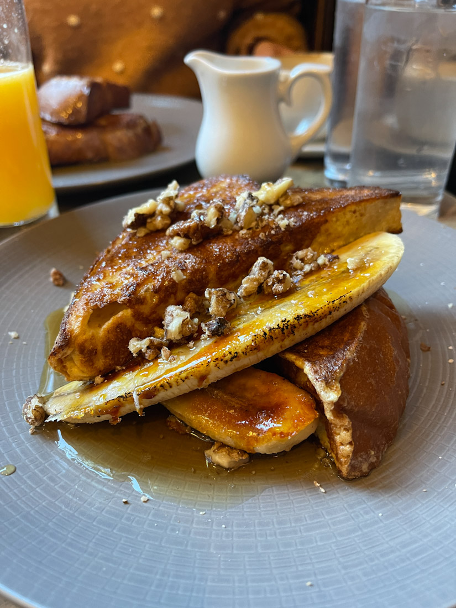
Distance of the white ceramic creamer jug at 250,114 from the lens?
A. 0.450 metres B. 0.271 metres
A.
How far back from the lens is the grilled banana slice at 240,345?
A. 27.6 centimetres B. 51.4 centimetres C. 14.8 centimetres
A.
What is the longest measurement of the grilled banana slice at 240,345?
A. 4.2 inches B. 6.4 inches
B.
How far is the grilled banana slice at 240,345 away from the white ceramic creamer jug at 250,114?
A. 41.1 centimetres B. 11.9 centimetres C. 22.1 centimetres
C.
